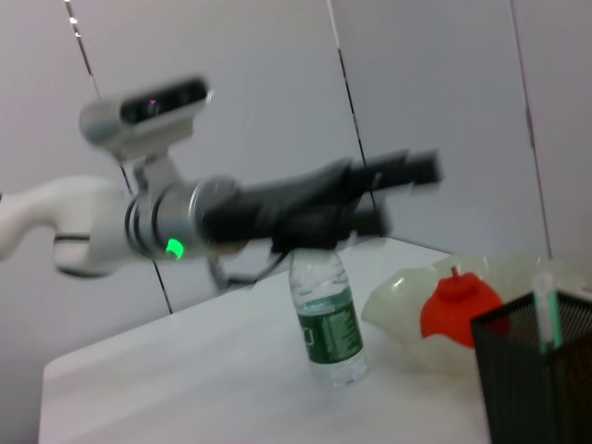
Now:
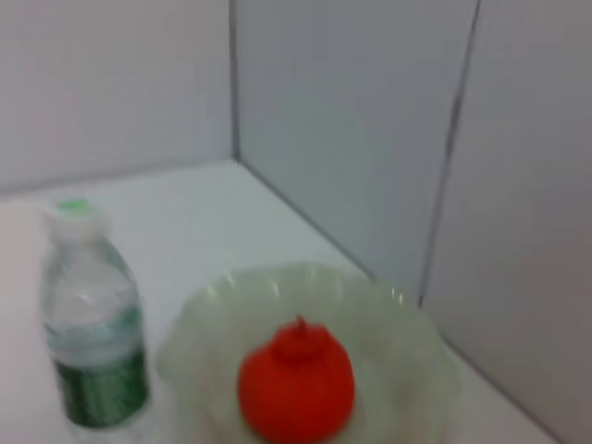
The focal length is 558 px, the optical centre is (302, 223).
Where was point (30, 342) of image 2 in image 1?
[272, 351]
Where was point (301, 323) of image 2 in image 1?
[454, 272]
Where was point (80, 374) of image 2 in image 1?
[320, 319]
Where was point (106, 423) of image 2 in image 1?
[341, 359]
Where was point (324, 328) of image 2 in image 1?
[471, 273]
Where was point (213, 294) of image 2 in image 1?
[388, 285]
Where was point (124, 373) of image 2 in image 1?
[345, 318]
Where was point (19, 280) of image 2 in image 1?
[252, 326]
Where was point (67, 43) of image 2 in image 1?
[248, 173]
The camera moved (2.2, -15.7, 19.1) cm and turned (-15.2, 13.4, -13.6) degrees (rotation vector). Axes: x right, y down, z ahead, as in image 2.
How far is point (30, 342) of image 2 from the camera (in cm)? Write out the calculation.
In image 1: (272, 351)
Lens distortion: small
Without the rotation = (272, 351) rotated by (15.2, -13.4, 13.6) degrees = (127, 177)
Parallax in y = 177 - 342 = -165 px
Pixels from centre = 177 - 223 = -46 px
Depth = (focal length · move down - pixels from centre · move ahead) / parallax = (558 · (-15.7) - (-46) · 19.1) / (-165) = (-8760.6 - (-878.6)) / (-165) = -7882 / (-165) = 47.8 cm
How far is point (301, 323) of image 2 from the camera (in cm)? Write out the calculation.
In image 1: (454, 272)
Lens distortion: small
Without the rotation = (454, 272) rotated by (15.2, -13.4, 13.6) degrees = (323, 143)
Parallax in y = 143 - 323 = -180 px
Pixels from centre = 143 - 223 = -80 px
Depth = (focal length · move down - pixels from centre · move ahead) / parallax = (558 · (-15.7) - (-80) · 19.1) / (-180) = (-8760.6 - (-1528)) / (-180) = -7232.6 / (-180) = 40.2 cm
